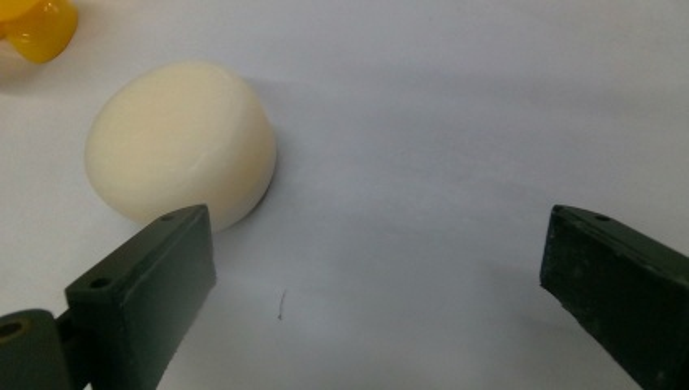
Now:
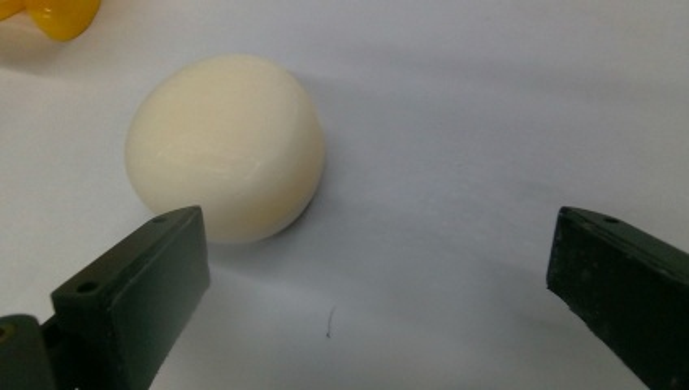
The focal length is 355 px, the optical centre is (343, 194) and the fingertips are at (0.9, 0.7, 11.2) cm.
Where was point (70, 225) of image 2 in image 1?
[43, 230]
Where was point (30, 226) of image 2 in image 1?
[4, 234]
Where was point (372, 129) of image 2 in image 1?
[326, 126]
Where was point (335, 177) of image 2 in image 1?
[289, 172]
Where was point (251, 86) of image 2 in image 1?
[199, 88]
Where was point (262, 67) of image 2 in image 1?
[210, 70]
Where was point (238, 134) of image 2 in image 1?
[186, 130]
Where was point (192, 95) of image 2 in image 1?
[146, 98]
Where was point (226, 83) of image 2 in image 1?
[177, 86]
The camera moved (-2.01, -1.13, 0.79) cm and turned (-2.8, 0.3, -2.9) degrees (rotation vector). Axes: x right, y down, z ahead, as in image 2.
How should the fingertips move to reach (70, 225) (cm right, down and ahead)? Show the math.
In image 1: (43, 230)
Lens distortion: small
Corrected for the turn = (43, 230) rotated by (2.8, -0.3, 2.9) degrees = (40, 197)
Disparity in x = 40 − 70 = -30 px
Pixels from centre = 40 − 343 = -303 px
Depth = (focal length × move right − pixels from centre × move ahead) ÷ disparity = (355 × (-2.01) − (-303) × 0.79) ÷ (-30) = (-713.55 − (-239.37)) ÷ (-30) = -474.18 ÷ (-30) = 15.8 cm
Right of the camera ≈ -12.3 cm
Down from the camera ≈ 1.4 cm
From the fingertips = (right, down, depth) − fingertips = (-12.3, 1.4, 15.8) − (0.9, 0.7, 11.2) = (-13.2, 0.7, 4.6) cm
Between the fingers? no
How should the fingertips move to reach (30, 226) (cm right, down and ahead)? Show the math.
In image 1: (4, 234)
Lens distortion: small
Corrected for the turn = (4, 234) rotated by (2.8, -0.3, 2.9) degrees = (0, 199)
Disparity in x = 0 − 30 = -30 px
Pixels from centre = 0 − 343 = -343 px
Depth = (focal length × move right − pixels from centre × move ahead) ÷ disparity = (355 × (-2.01) − (-343) × 0.79) ÷ (-30) = (-713.55 − (-270.97)) ÷ (-30) = -442.58 ÷ (-30) = 14.8 cm
Right of the camera ≈ -13.2 cm
Down from the camera ≈ 1.4 cm
From the fingertips = (right, down, depth) − fingertips = (-13.2, 1.4, 14.8) − (0.9, 0.7, 11.2) = (-14.1, 0.7, 3.6) cm
Between the fingers? no
